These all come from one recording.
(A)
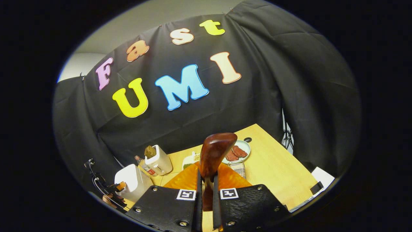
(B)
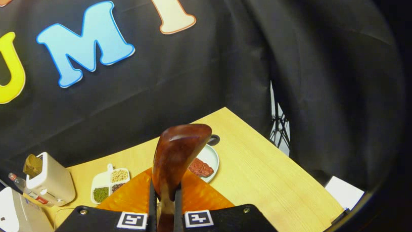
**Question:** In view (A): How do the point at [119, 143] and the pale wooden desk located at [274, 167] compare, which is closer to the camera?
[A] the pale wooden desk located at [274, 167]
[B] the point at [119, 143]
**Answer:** A

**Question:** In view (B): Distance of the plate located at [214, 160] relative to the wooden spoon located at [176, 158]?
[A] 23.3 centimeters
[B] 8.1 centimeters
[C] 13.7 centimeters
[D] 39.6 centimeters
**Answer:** D

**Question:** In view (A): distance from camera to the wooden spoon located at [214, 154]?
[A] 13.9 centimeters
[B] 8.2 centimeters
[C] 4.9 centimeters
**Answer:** B

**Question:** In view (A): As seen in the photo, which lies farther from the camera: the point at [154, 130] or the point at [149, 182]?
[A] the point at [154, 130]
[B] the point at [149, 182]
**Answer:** A

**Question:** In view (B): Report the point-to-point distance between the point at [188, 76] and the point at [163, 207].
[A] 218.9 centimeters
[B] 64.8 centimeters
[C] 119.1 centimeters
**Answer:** B

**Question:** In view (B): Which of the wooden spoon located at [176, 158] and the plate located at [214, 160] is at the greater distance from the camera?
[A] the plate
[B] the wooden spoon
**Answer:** A

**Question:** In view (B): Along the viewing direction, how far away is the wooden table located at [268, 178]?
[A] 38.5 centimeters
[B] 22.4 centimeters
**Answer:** A

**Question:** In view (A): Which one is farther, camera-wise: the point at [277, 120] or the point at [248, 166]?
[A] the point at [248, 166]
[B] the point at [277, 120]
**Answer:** B

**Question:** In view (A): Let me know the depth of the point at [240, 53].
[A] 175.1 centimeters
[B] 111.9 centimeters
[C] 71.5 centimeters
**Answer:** C

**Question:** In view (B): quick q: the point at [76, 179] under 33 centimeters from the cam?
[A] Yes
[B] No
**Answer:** B

